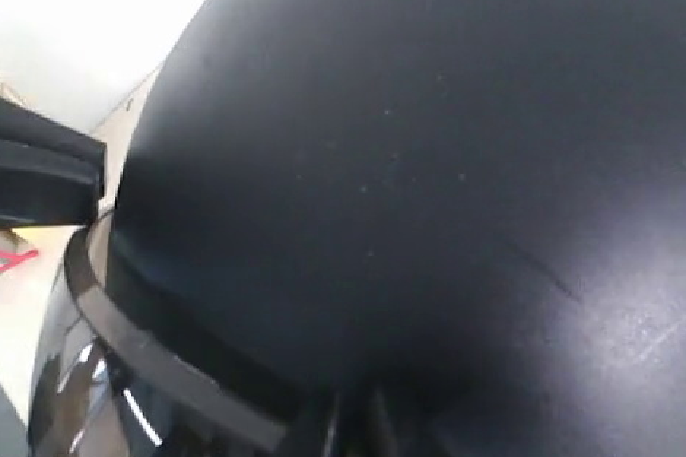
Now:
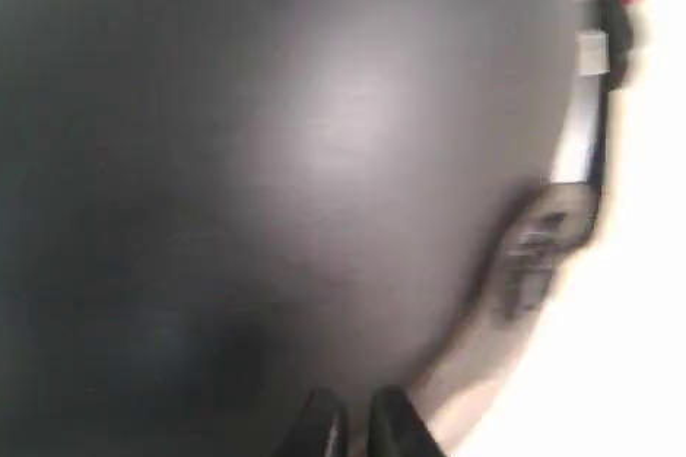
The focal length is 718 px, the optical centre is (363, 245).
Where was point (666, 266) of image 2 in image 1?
out of view
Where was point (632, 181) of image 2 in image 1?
out of view
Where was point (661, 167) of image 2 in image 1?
out of view
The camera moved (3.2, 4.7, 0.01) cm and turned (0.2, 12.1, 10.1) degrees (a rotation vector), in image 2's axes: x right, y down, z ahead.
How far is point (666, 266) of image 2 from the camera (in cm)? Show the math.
Match in image 1: out of view, so can't triangulate
Estimated depth ≈ 47.3 cm
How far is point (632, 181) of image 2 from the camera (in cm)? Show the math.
Match in image 1: out of view, so can't triangulate
Estimated depth ≈ 50.9 cm
